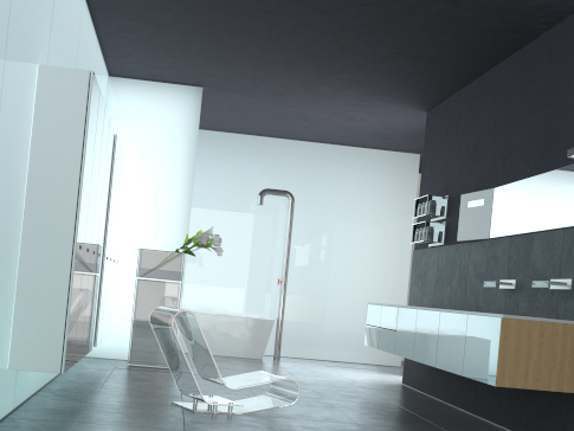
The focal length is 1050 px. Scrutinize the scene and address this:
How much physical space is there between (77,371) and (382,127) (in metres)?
6.62

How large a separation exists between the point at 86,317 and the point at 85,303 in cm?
31

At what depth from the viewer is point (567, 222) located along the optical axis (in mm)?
8783

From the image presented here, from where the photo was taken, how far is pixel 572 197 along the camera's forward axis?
28.7 ft

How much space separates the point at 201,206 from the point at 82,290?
9.61 meters

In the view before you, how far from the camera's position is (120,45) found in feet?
40.7

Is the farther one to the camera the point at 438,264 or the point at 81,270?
the point at 438,264

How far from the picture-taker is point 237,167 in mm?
18196

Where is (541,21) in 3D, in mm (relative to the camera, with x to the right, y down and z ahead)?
(2334, -1769, 9684)

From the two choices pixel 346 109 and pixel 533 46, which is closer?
pixel 533 46

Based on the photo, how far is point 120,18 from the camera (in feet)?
36.5

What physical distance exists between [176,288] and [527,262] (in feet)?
16.9

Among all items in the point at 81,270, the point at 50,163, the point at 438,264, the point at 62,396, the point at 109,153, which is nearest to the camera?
the point at 50,163

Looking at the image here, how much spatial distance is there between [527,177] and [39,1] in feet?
16.1

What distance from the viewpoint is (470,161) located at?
1215 cm

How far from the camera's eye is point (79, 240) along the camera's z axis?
789cm

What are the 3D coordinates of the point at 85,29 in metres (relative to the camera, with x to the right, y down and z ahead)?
(-2.03, -1.88, 10.80)

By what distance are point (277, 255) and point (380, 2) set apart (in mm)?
9017

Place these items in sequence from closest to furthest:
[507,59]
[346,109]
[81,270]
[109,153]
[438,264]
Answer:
[81,270] < [109,153] < [507,59] < [438,264] < [346,109]

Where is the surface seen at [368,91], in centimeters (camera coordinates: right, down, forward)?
(106, -159, 1363)

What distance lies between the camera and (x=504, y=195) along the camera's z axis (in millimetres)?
10584

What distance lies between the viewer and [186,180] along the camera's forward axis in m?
14.3

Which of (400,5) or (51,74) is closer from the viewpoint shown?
(51,74)
